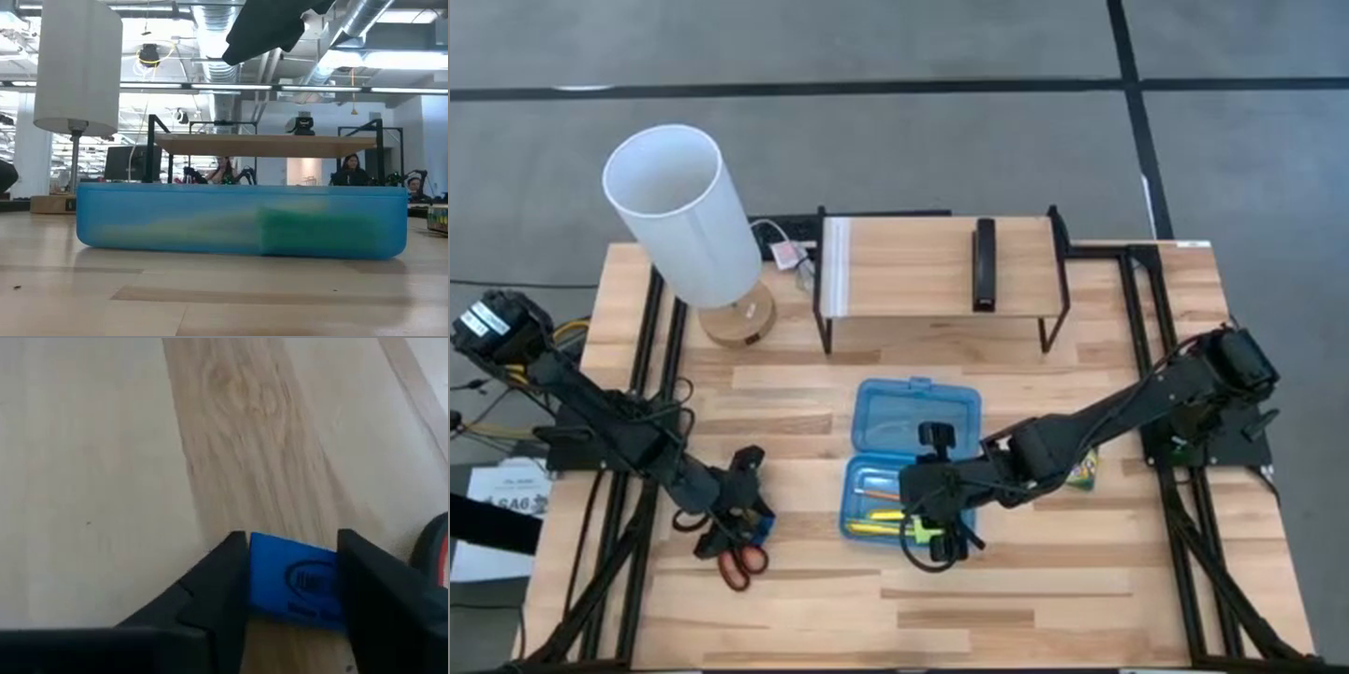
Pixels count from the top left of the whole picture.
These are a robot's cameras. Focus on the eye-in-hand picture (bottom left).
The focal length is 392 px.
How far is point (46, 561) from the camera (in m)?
0.100
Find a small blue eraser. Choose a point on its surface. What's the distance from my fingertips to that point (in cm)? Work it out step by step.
Where the fingertips would meet: at (289, 551), depth ≈ 11.0 cm
Small blue eraser: at (294, 591), depth ≈ 10.8 cm
Forward = object depth - fingertip depth = 10.8 - 11.0 = -0.2 cm
Right of the fingertips ≈ 0.1 cm
Down from the fingertips ≈ 1.1 cm
Distance = √(forward² + right² + down²) = √((-0.2)² + 0.1² + 1.1²) = 1.1 cm
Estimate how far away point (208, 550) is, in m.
0.114
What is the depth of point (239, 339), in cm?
14.5
